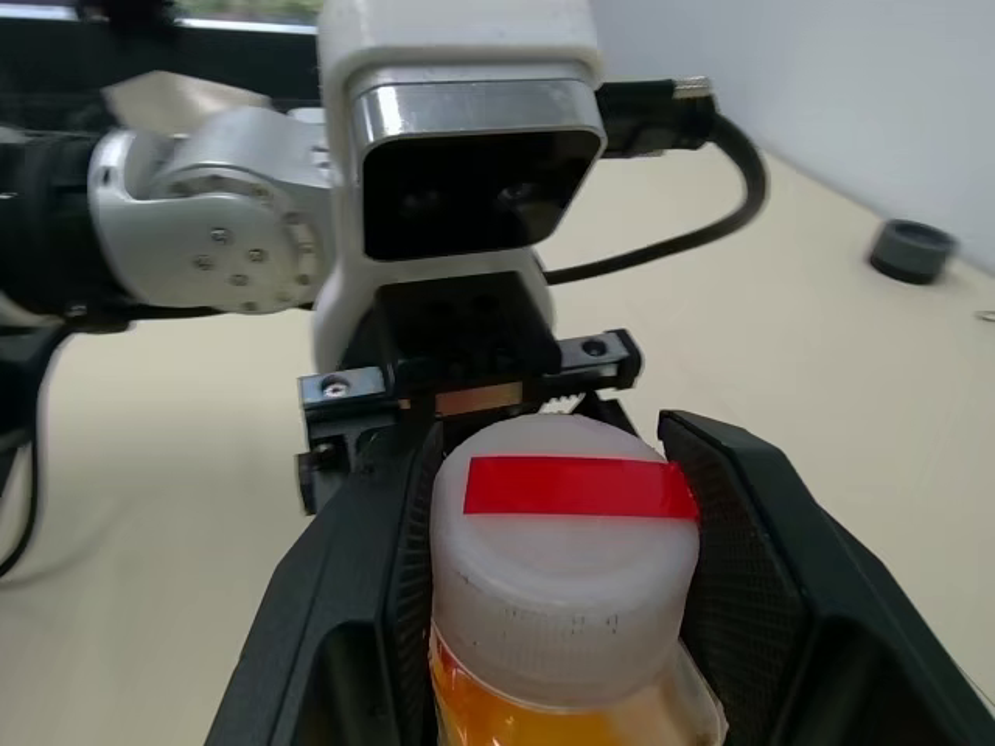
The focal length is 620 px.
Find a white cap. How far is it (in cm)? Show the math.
Pixel: (563, 544)
Opposite edges: (432, 561), (695, 561)
Size in the image = 695 - 432 = 263 px
Real size: about 3.4 cm
Depth = focal length * real size / size in the image = 620 * 3.4 / 263 = 8.0 cm
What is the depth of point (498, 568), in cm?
7.5
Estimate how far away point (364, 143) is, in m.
0.094
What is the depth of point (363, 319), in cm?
15.0
